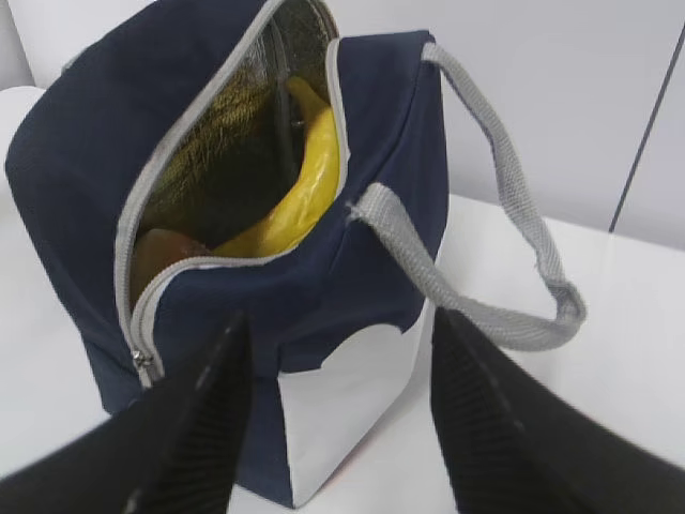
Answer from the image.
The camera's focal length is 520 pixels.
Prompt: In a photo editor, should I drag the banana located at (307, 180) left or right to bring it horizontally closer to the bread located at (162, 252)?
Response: left

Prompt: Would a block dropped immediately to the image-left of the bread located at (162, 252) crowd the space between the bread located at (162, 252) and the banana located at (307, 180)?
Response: no

